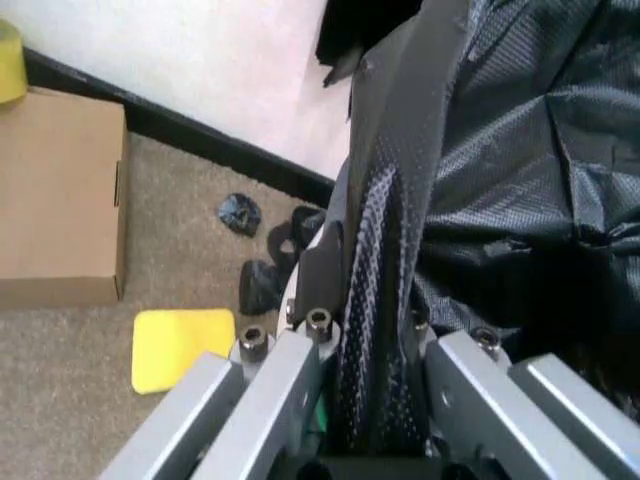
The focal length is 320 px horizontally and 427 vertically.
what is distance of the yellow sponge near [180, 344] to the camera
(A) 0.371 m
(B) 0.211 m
(A) 0.371 m
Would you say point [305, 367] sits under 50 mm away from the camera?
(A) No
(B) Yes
(A) No
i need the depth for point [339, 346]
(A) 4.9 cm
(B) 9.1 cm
(B) 9.1 cm
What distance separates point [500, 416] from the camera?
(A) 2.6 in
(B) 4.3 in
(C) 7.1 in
(A) 2.6 in
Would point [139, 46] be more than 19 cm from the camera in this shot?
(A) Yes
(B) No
(A) Yes
